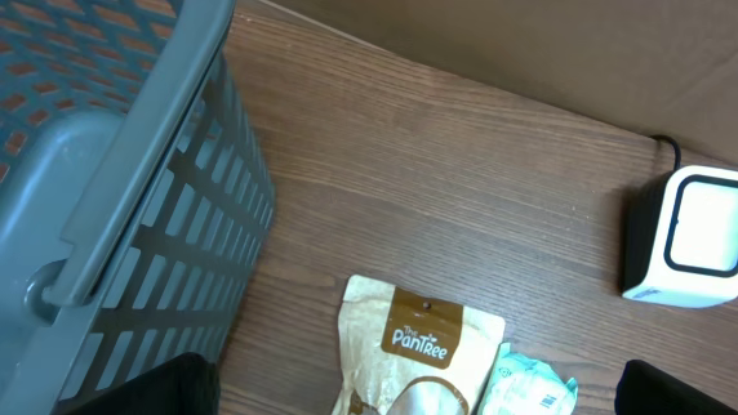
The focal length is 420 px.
Q: As the wrist camera sees it, which direction, left or right, takes the gripper away from contact with the teal pack near 529,401?
A: left
Q: After flipping this image so top swaps with bottom, is the teal pack near 529,401 on the right or left?
A: right
